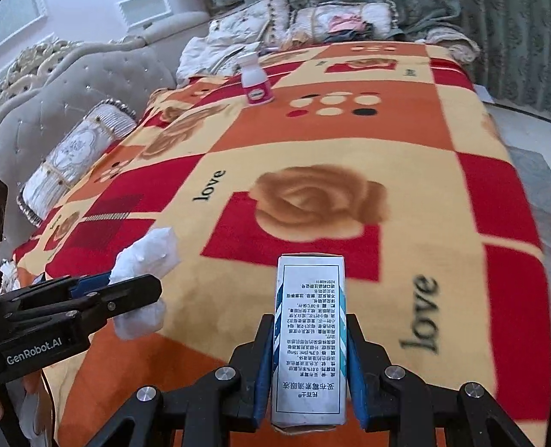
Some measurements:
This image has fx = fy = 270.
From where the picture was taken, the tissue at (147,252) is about 162 mm away.
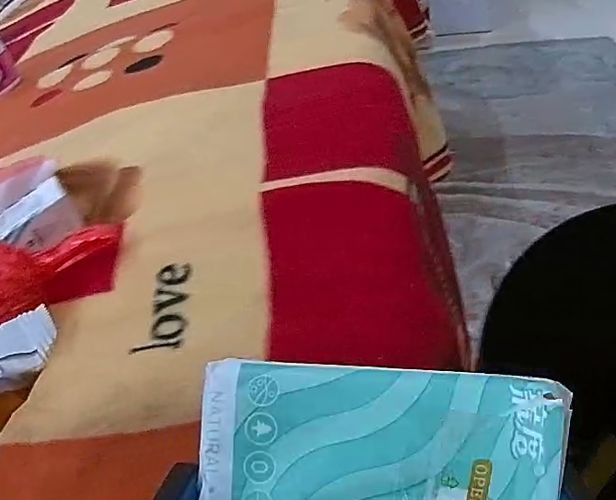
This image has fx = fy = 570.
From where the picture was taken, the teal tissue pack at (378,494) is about 96 mm away.
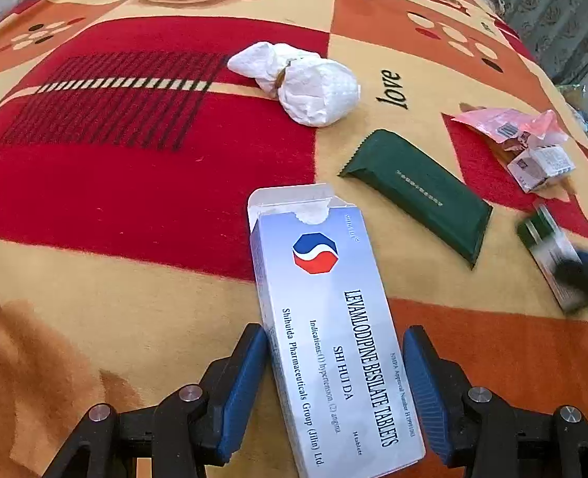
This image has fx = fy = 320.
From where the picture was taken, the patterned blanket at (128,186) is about 148 mm away.
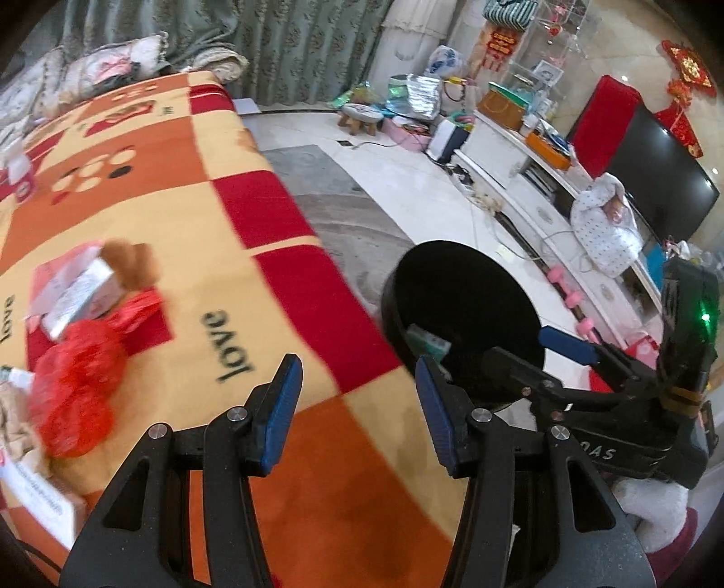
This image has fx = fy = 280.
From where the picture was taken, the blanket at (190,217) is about 221 mm away.
